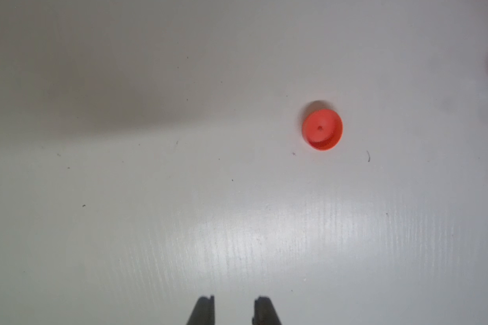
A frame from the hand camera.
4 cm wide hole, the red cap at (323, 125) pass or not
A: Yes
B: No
A: Yes
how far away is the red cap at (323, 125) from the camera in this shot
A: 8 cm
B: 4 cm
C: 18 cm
C: 18 cm
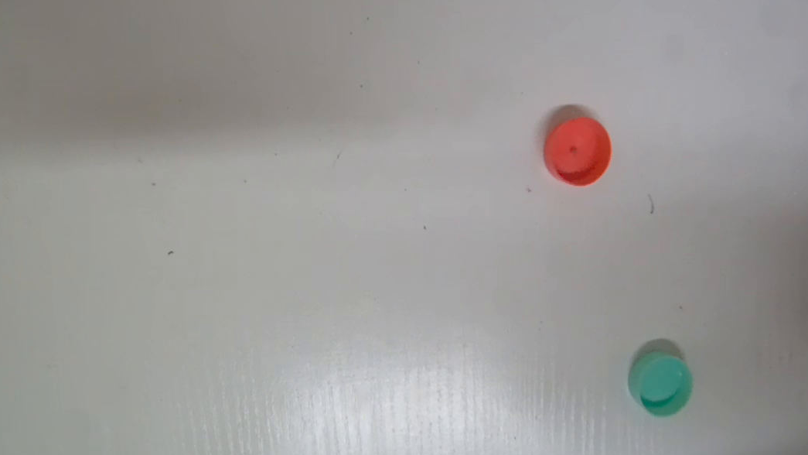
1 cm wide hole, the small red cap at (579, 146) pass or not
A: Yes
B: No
B: No
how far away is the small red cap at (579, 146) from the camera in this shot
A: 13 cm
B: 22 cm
B: 22 cm
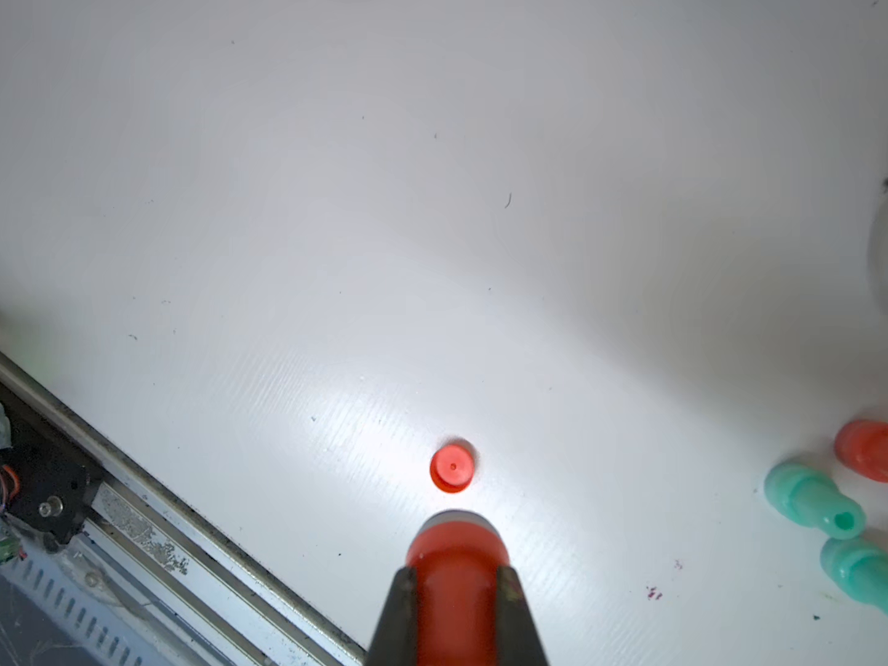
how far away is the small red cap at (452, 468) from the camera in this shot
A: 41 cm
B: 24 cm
B: 24 cm
